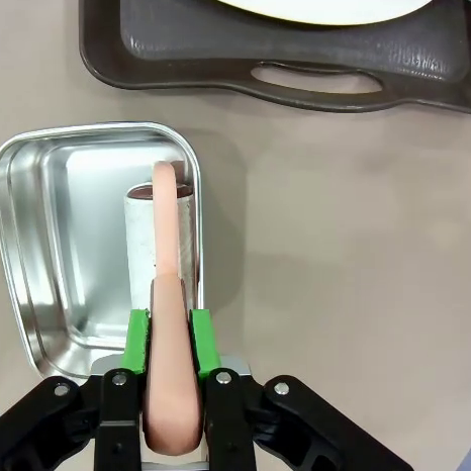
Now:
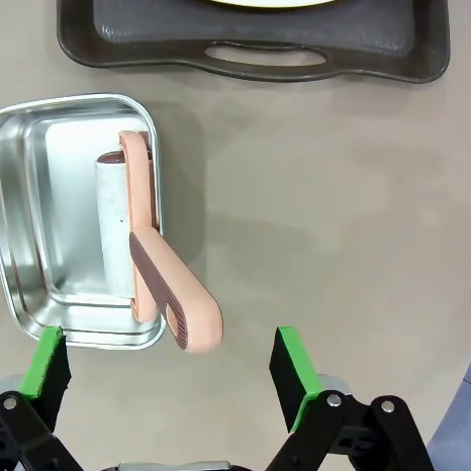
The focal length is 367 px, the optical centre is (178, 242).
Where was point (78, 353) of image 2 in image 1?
hidden
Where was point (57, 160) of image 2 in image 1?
[79, 191]
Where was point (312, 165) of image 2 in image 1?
[363, 201]
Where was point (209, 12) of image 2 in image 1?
[253, 28]
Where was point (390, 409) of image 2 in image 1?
on the gripper
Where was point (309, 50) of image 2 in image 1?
[363, 74]
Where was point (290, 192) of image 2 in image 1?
[338, 231]
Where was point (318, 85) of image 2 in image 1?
[371, 113]
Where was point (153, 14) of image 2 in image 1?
[189, 28]
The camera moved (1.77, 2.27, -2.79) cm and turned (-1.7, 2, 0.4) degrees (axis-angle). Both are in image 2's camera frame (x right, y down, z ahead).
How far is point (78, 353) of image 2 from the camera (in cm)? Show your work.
Same point in image 1: hidden, so can't triangulate
Depth ≈ 35.1 cm
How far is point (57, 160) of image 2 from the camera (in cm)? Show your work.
Same point in image 1: (79, 191)
Lens distortion: too large to triangulate
Depth ≈ 28.0 cm
